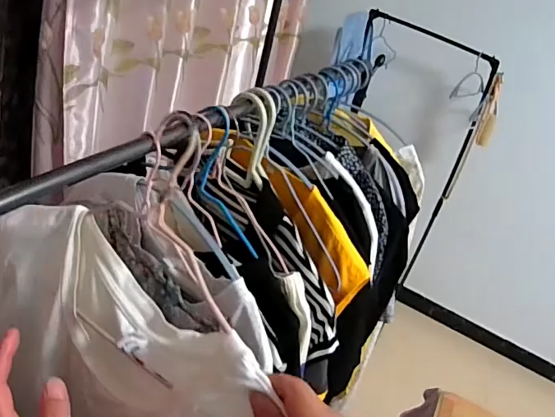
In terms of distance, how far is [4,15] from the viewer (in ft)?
3.188

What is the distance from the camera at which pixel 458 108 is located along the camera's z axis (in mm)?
1893

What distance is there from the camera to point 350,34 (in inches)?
76.55

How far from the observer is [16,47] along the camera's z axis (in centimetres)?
98.8

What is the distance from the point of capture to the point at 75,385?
45.4cm

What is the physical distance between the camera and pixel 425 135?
204.8cm

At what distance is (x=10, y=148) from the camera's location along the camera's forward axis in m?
1.102

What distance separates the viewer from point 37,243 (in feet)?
1.400
